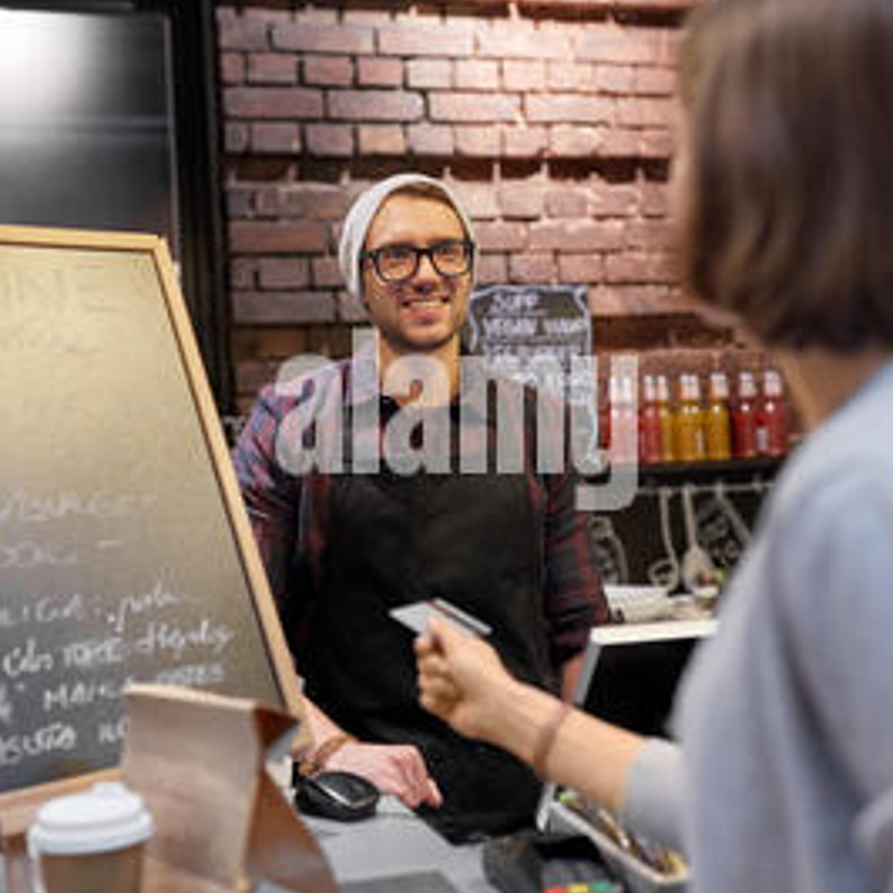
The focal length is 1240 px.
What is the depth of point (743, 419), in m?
3.877
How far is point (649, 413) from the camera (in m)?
3.788
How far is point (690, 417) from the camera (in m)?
3.820
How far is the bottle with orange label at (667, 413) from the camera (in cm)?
381.2
